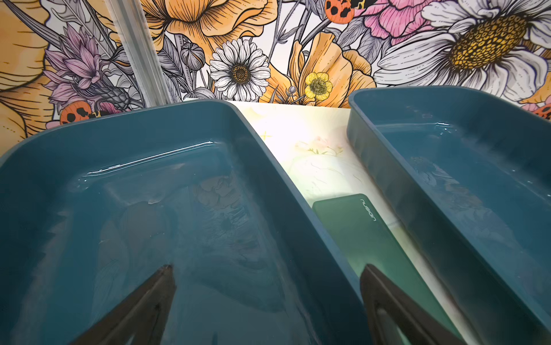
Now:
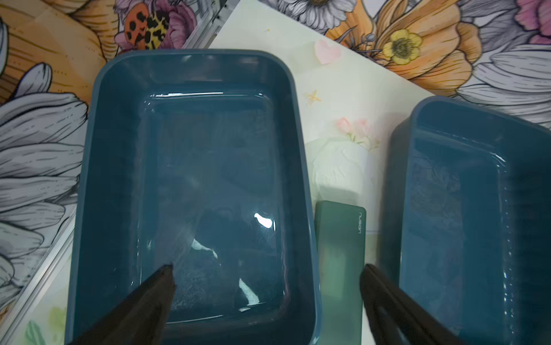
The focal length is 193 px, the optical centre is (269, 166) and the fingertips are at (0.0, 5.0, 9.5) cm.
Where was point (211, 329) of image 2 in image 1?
out of view
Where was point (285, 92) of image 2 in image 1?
[237, 131]
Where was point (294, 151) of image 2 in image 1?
[261, 167]
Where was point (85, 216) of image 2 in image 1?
out of view
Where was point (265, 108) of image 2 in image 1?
[220, 150]
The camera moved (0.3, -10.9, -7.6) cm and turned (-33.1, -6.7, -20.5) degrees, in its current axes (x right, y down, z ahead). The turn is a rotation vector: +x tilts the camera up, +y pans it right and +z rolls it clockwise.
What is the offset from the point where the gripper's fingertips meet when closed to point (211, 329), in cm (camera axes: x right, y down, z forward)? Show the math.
In image 1: out of view, so can't triangulate
Depth by eye ≈ 24.9 cm
Right of the camera ≈ -7.5 cm
Down from the camera ≈ 19.7 cm
From the fingertips = (right, down, depth) - fingertips = (-7.5, 19.7, 24.9) - (0.0, 5.0, 9.5) = (-7.5, 14.7, 15.4) cm
Between the fingers? no
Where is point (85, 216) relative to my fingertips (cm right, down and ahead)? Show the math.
In image 1: out of view, so can't triangulate
Depth by eye ≈ 19.9 cm
Right of the camera ≈ -19.0 cm
Down from the camera ≈ 4.8 cm
From the fingertips = (right, down, depth) - fingertips = (-19.0, 4.8, 19.9) - (0.0, 5.0, 9.5) = (-19.0, -0.2, 10.4) cm
Between the fingers? no
